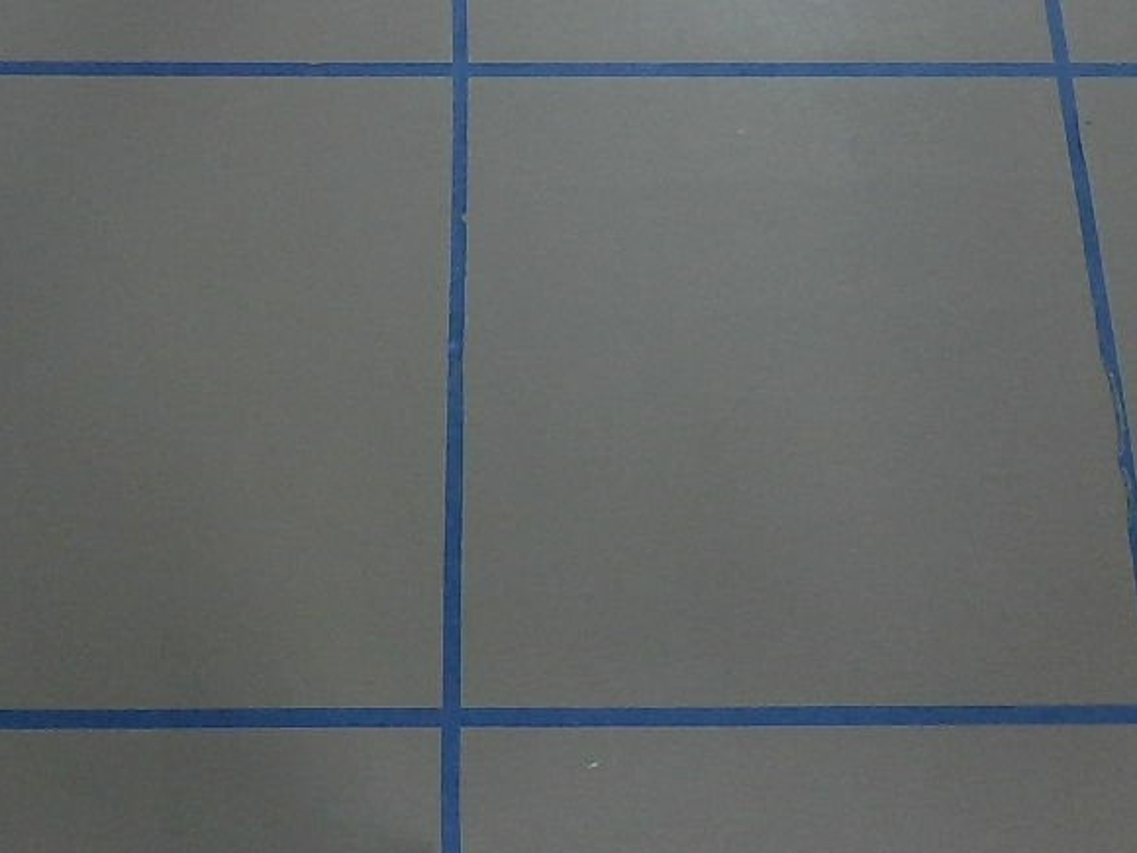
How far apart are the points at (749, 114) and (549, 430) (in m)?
0.248
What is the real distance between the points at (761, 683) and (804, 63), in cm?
39.2
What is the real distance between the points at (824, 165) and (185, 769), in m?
0.524
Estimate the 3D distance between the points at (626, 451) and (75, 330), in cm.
34.1
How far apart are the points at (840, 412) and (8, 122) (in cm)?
55.5
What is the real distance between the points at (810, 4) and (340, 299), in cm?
37.3
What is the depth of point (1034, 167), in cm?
88.3
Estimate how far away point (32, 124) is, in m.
0.886
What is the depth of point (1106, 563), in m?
0.792
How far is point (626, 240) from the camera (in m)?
0.861
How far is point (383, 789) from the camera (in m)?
0.743
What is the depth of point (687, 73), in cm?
90.2
